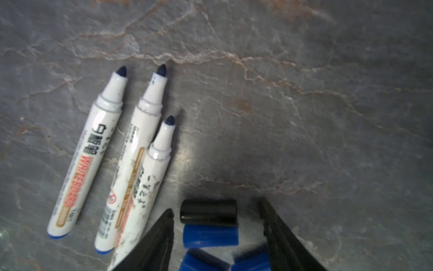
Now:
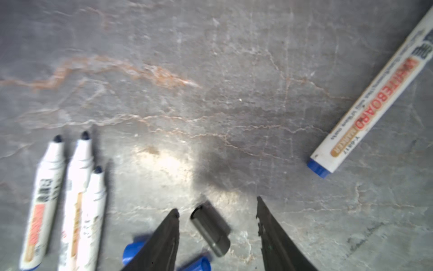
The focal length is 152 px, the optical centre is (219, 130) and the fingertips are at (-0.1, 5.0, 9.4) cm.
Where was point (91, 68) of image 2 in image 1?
out of view
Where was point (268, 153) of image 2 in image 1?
[404, 128]
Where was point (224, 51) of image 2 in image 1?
out of view
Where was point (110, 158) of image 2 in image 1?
[183, 110]
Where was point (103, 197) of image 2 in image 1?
[167, 160]
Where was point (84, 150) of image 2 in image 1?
[156, 91]
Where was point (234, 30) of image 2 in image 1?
out of view
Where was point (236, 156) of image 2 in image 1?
[357, 126]
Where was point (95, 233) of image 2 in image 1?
[150, 203]
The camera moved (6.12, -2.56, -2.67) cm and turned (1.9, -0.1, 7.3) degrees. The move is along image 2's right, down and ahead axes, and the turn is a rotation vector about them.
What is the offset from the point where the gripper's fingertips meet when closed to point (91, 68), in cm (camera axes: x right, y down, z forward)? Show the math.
Same point in image 1: out of view, so can't triangulate
Depth ≈ 10.4 cm
Right of the camera ≈ -8.8 cm
Down from the camera ≈ -3.9 cm
From the fingertips = (right, down, depth) − fingertips = (-8.8, -3.9, 10.4) − (-0.1, 5.0, 9.4) = (-8.7, -8.9, 1.0) cm
Between the fingers? no
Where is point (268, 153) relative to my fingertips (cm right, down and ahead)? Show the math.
Same point in image 1: (404, 128)
Lens distortion: small
Without the rotation = (404, 128) rotated by (-1.9, 0.1, -7.3) degrees = (403, 110)
Parallax in x = 403 − 268 = 135 px
Pixels from centre = 403 − 219 = 184 px
Depth = (focal length × move right − pixels from centre × move ahead) / parallax = (152 × 6.12 − 184 × (-2.67)) / 135 = (930.24 − (-491.28)) / 135 = 1421.52 / 135 = 10.5 cm
Right of the camera = (x − centre x) × depth / focal length = (268 − 219) × 10.5 / 152 = 3.4 cm
Down from the camera = (y − centre y) × depth / focal length = (153 − 130) × 10.5 / 152 = 1.6 cm
From the fingertips = (right, down, depth) − fingertips = (3.4, 1.6, 10.5) − (-0.1, 5.0, 9.4) = (3.5, -3.4, 1.1) cm
Between the fingers? no
